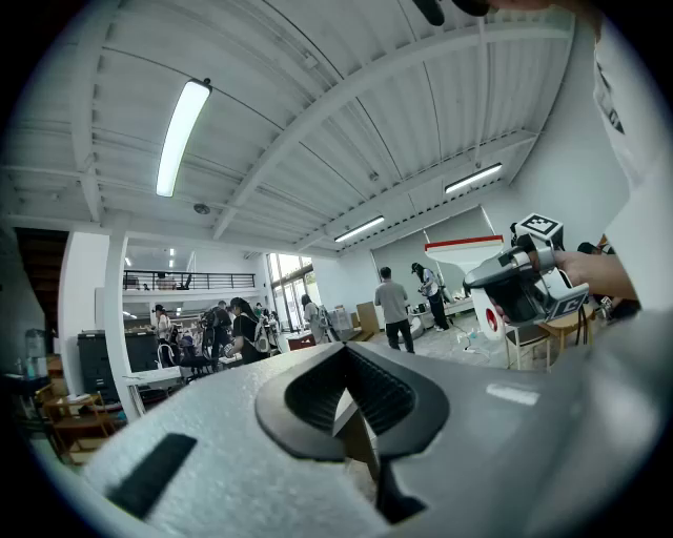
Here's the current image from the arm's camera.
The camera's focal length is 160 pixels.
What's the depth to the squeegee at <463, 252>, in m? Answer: 0.25
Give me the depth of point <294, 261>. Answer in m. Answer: 5.58
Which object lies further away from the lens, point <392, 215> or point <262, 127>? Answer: point <392, 215>
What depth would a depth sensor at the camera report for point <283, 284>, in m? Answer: 5.68
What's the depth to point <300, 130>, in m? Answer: 1.12
